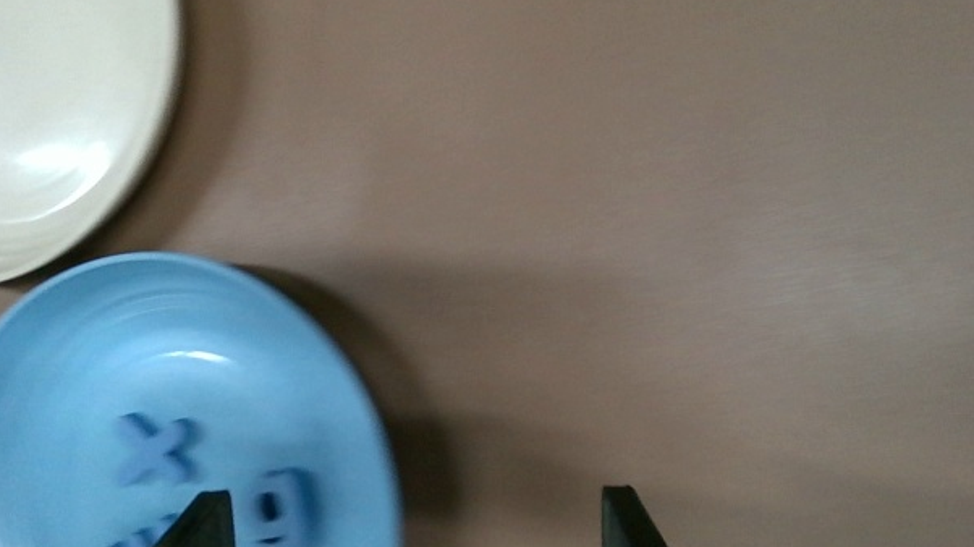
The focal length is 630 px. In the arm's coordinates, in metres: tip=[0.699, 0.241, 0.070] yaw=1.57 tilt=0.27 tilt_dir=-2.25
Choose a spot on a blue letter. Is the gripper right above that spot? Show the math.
Blue letter: at (280, 507)
Where the gripper would land: (470, 438)
Offset right in the picture ~ -0.075 m
Offset up in the picture ~ -0.028 m
Picture right, in the arm's axes = (cos(yaw), sin(yaw)) = (cos(1.57), sin(1.57)) = (0.001, 1.000)
Picture up, in the arm's axes = (-sin(yaw), cos(yaw)) = (-1.000, 0.001)
Move = offset right * picture right + offset up * picture up = -0.075 * (0.001, 1.000) + (-0.028) * (-1.000, 0.001) = (0.028, -0.075) m
Target = tip + move = (0.699, 0.241) + (0.028, -0.075) = (0.727, 0.166) m
Length of the move = sqrt(0.028**2 + (-0.075)**2) = 0.080 m
Lined up (within 0.02 m)? 0.080 >= 0.02, so no
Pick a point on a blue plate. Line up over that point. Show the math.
Blue plate: at (50, 364)
Where the gripper would land: (470, 438)
Offset right in the picture ~ -0.175 m
Offset up in the picture ~ 0.028 m
Picture right, in the arm's axes = (cos(yaw), sin(yaw)) = (cos(1.57), sin(1.57)) = (0.001, 1.000)
Picture up, in the arm's axes = (-sin(yaw), cos(yaw)) = (-1.000, 0.001)
Move = offset right * picture right + offset up * picture up = -0.175 * (0.001, 1.000) + 0.028 * (-1.000, 0.001) = (-0.028, -0.175) m
Target = tip + move = (0.699, 0.241) + (-0.028, -0.175) = (0.671, 0.066) m
Length of the move = sqrt((-0.028)**2 + (-0.175)**2) = 0.177 m
Lined up to begin with (within 0.02 m)? 0.177 >= 0.02, so no
